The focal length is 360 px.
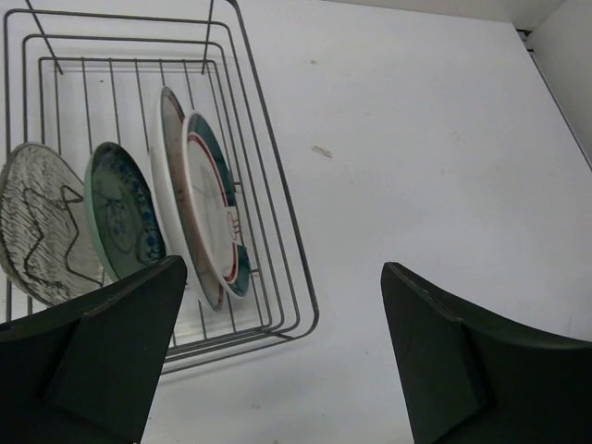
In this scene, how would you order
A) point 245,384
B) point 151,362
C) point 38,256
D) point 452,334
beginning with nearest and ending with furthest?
point 452,334 → point 151,362 → point 38,256 → point 245,384

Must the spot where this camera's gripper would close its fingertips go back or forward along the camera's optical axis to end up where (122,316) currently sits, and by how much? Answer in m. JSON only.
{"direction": "back", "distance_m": 0.050}

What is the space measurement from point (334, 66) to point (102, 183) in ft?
1.41

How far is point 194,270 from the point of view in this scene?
0.25m

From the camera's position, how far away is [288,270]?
1.454ft

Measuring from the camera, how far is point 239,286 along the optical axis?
1.178 ft

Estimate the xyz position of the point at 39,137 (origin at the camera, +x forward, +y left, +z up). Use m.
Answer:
(0.413, 0.295, 0.101)

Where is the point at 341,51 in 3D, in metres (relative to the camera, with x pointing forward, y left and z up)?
(0.609, -0.077, 0.293)

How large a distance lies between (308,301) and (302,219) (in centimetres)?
10.5

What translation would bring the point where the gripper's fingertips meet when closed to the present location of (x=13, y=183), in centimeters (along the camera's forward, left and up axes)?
(12.4, 20.9, 4.8)

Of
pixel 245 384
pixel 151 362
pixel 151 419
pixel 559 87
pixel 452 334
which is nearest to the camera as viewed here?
pixel 452 334

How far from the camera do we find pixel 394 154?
559 mm

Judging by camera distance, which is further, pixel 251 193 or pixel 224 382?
pixel 251 193

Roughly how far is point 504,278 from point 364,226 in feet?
0.76

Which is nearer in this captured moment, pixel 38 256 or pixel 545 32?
pixel 38 256

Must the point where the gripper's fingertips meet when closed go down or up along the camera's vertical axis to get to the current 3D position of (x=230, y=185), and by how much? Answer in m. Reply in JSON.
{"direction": "up", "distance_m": 0.063}

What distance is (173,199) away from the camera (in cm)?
24.0

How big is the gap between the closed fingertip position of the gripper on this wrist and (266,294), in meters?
0.28

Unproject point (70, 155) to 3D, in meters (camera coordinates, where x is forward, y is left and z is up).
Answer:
(0.416, 0.260, 0.080)

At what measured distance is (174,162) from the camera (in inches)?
10.29

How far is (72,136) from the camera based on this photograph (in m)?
0.42

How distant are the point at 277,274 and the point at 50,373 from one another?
1.211 ft

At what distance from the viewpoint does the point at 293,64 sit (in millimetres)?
567

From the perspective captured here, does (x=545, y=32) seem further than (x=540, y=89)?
Yes

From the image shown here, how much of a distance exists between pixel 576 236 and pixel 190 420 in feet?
2.17

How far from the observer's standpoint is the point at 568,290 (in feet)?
1.85

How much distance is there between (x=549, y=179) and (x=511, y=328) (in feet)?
2.32
